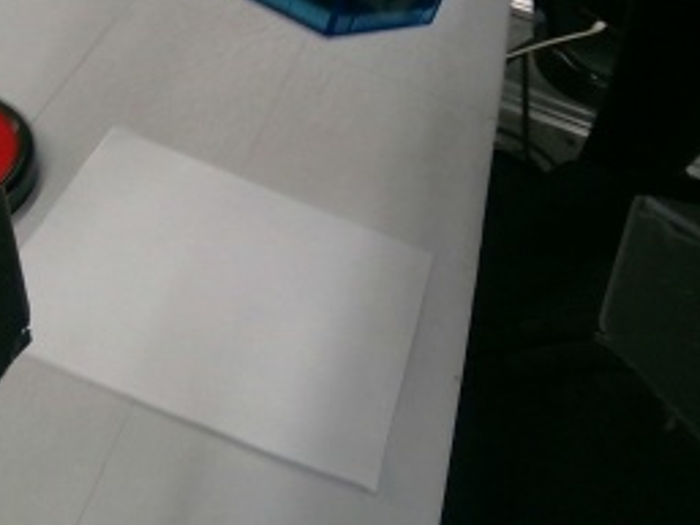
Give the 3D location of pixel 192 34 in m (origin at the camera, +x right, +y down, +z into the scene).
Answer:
(-0.080, -0.116, 0.292)

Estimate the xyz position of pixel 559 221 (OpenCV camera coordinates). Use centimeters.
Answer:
(10.8, -2.1, 32.5)

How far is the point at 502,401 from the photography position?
0.764ft

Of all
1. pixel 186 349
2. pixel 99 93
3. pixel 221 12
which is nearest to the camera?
pixel 186 349

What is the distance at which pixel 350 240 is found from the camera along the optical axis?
250 millimetres

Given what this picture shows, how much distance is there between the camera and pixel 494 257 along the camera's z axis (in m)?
0.300

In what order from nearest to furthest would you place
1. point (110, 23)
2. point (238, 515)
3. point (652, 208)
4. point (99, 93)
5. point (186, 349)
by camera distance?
point (652, 208) → point (238, 515) → point (186, 349) → point (99, 93) → point (110, 23)

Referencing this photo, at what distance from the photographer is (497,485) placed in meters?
0.212

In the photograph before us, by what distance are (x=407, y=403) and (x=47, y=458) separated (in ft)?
0.403

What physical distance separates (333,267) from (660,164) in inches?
12.01

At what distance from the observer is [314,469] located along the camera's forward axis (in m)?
0.195

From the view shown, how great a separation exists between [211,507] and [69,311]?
0.275ft

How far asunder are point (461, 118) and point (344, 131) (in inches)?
2.62

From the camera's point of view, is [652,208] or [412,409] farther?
[412,409]

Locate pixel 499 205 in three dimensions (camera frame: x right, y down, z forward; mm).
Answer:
(80, -31, 336)

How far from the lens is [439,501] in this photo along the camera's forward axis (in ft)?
0.662

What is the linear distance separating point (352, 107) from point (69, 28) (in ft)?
0.469

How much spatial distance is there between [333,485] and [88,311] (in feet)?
0.342

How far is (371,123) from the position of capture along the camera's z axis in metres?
0.291

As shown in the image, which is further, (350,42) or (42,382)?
(350,42)

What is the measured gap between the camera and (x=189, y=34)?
0.957 feet

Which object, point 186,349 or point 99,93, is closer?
point 186,349

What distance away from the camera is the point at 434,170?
0.939 feet
